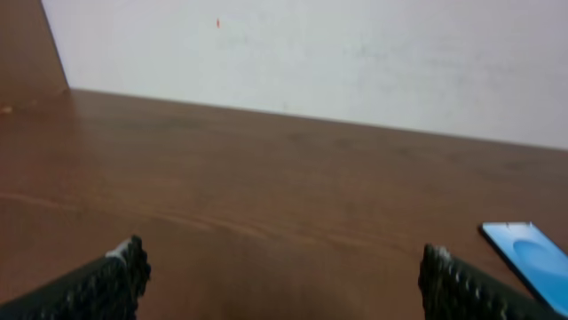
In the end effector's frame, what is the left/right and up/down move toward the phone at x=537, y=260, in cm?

27.9 cm to the right, then 16.7 cm down.

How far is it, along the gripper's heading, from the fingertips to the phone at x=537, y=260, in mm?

165 mm.

